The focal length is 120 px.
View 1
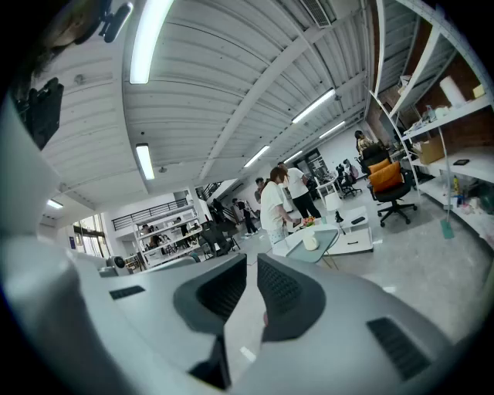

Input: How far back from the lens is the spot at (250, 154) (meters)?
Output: about 4.37 metres
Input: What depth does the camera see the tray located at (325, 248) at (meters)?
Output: about 0.54 metres
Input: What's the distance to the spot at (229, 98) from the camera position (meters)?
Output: about 1.72 metres
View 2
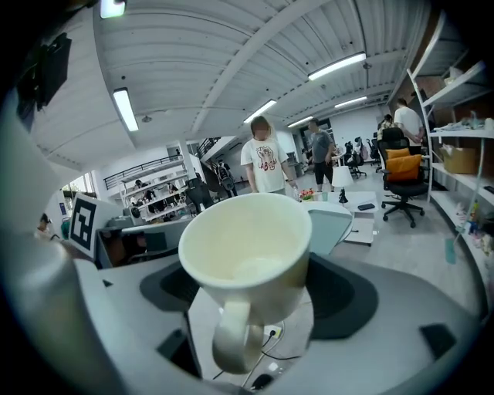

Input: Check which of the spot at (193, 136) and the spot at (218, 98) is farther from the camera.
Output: the spot at (193, 136)
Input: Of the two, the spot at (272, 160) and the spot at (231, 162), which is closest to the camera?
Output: the spot at (272, 160)
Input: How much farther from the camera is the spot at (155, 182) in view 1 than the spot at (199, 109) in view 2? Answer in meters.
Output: 0.77 metres
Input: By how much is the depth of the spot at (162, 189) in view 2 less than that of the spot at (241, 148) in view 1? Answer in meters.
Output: 0.89 metres
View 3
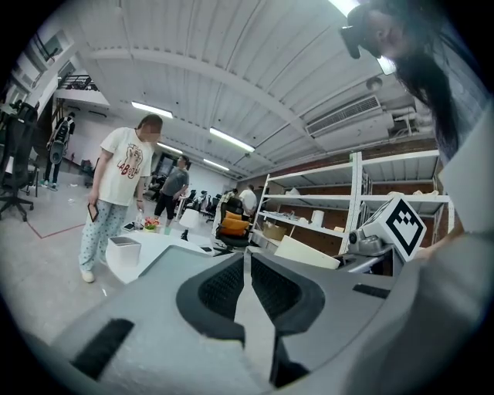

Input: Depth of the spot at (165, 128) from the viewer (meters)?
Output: about 3.53 metres
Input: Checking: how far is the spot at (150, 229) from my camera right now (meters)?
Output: about 0.91 metres
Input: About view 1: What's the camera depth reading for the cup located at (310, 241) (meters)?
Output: about 0.61 metres
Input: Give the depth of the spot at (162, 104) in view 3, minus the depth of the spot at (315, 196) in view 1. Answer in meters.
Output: -3.15 metres
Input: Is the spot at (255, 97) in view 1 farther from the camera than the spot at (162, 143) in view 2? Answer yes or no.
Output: no
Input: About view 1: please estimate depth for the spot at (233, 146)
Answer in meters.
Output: about 3.39 metres
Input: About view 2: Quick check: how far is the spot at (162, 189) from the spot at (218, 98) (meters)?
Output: about 2.79 metres
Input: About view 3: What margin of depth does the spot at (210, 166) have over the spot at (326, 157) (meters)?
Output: about 3.21 metres
